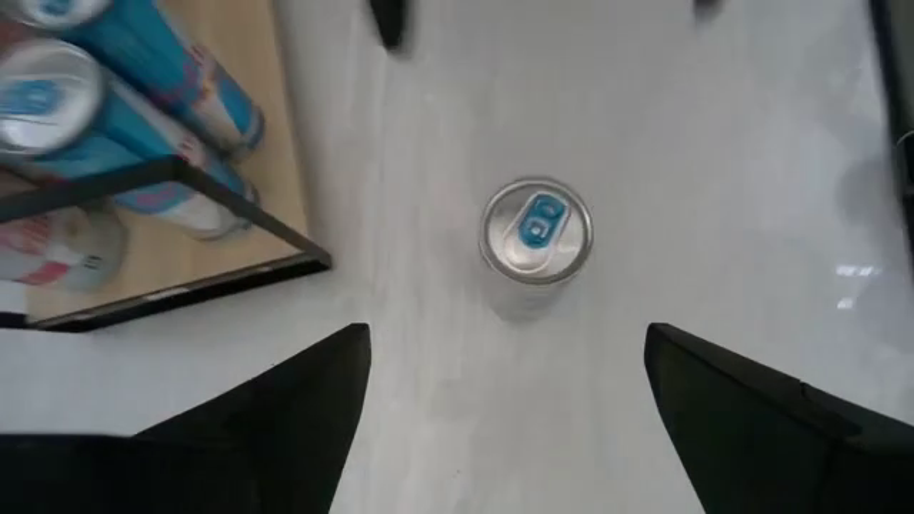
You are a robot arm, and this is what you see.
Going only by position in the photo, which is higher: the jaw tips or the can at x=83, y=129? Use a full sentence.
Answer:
In the photo, the can at x=83, y=129 appears higher than the jaw tips.
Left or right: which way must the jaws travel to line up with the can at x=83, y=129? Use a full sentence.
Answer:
Horizontally, the can at x=83, y=129 is offset from the gripper to the left.
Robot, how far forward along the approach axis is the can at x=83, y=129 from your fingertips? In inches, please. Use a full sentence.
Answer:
In the pointing direction, the distance still to close between the jaws and the can at x=83, y=129 is 3.7 inches.
